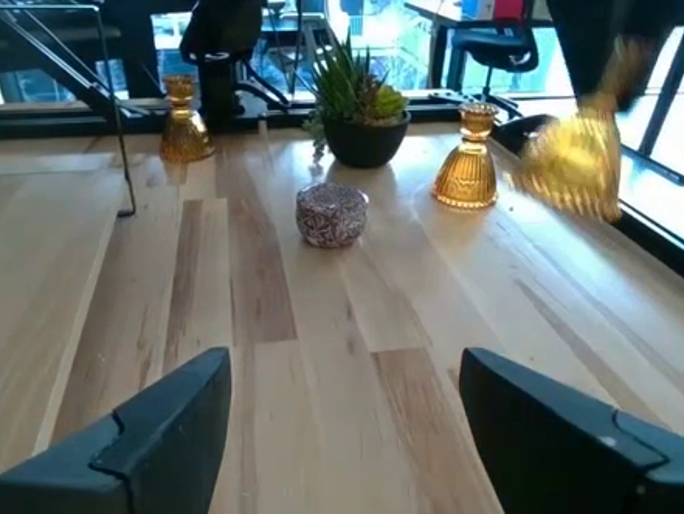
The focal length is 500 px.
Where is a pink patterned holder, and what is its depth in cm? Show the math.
Pixel: (331, 215)
Endpoints: (297, 215), (365, 215)
Span in the image = 365 − 297 = 68 px
True span ≈ 5.8 cm
Distance from the camera = focal length × true span ÷ span in the image = 500 × 5.8 ÷ 68 = 42.6 cm
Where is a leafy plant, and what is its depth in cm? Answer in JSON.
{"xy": [357, 100], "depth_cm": 55.0}
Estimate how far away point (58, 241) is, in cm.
35.6
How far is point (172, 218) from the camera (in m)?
0.485
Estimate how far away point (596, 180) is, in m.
0.283
